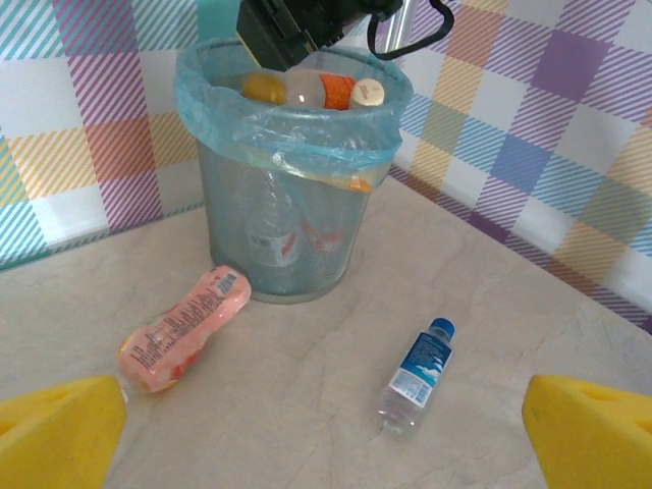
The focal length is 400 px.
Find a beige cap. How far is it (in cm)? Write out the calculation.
Location: (368, 94)
Endpoints: (351, 94), (383, 91)
Apparent size = sqrt((383 - 351)^2 + (94 - 91)^2) = 32 px
Real size: about 3.1 cm
Depth = focal length * real size / apparent size = 400 * 3.1 / 32 = 38.8 cm
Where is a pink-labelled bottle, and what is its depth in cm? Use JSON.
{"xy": [157, 354], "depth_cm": 40.3}
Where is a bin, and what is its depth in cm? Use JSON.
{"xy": [290, 175], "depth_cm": 41.3}
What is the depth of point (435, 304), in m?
0.596
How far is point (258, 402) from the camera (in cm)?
43.9
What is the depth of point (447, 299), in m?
0.607
